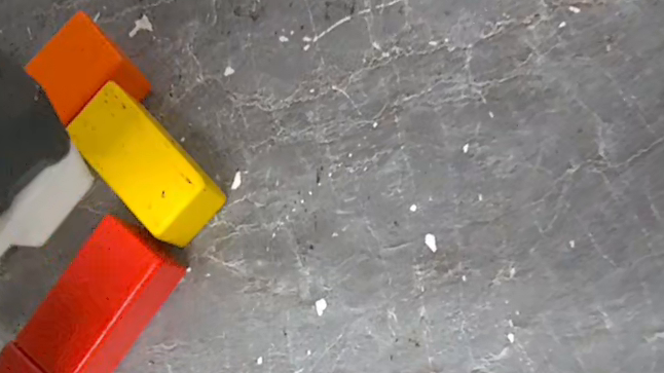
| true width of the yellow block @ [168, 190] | 3 centimeters |
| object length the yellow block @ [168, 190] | 6 centimeters |
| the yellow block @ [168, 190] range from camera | 27 centimeters |
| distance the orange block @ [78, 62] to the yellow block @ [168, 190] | 6 centimeters |
